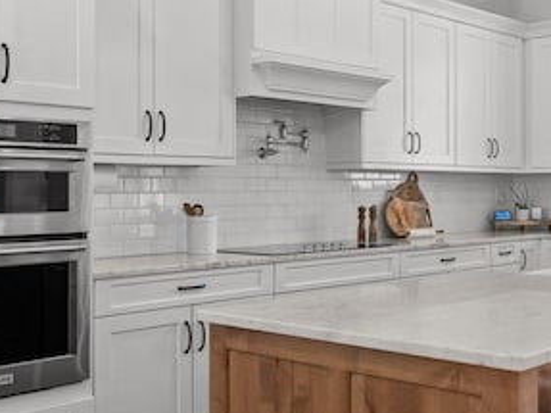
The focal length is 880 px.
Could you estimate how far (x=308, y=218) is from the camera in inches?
216

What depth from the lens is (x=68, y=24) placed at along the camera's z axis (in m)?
3.67

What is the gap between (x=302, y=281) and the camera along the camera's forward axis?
4.55 metres

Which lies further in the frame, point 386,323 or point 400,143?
point 400,143

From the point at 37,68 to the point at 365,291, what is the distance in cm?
160

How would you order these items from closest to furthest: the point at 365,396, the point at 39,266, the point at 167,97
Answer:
the point at 365,396, the point at 39,266, the point at 167,97

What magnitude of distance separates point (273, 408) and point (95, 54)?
1.96m

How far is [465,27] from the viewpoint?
241 inches

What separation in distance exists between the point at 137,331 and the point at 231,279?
53 cm

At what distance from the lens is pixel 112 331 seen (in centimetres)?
386

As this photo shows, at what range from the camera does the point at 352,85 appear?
5.10 meters

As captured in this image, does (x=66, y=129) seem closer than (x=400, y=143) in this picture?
Yes

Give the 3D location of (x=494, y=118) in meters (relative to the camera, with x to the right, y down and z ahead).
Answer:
(1.61, -0.65, 6.36)

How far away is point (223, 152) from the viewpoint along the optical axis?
4614 mm

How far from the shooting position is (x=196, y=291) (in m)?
4.14

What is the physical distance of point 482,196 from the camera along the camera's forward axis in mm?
6811

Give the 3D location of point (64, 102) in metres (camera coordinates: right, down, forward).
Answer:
(-0.83, -0.41, 3.65)

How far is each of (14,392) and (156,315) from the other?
694mm

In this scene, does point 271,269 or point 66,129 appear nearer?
point 66,129

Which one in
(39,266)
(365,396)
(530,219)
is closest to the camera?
(365,396)

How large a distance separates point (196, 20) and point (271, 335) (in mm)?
2428

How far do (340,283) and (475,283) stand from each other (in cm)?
173

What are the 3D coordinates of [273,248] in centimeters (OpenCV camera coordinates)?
(0, 23, 490)
